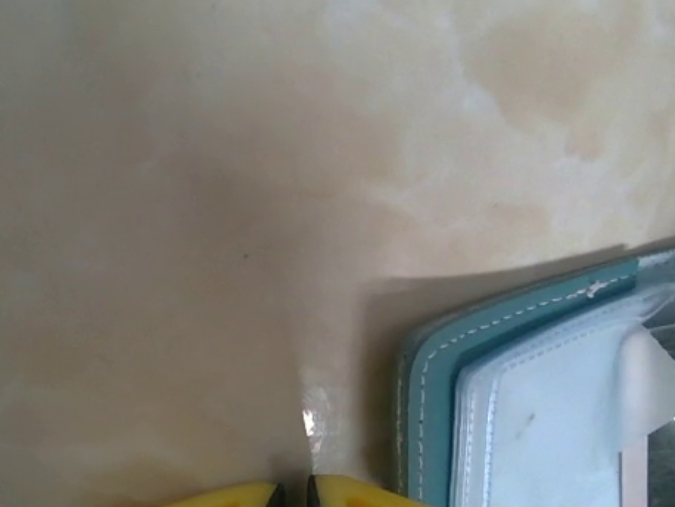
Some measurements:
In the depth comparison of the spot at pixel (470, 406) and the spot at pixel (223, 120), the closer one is the spot at pixel (223, 120).
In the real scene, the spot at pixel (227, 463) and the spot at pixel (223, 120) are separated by 4.8cm, point to point.
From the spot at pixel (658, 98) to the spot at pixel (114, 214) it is 9.4cm.
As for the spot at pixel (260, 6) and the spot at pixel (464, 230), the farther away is the spot at pixel (464, 230).
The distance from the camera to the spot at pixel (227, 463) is 8.2cm.
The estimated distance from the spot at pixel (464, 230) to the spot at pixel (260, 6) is 4.6cm.
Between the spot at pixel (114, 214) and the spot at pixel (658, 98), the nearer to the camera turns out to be the spot at pixel (114, 214).
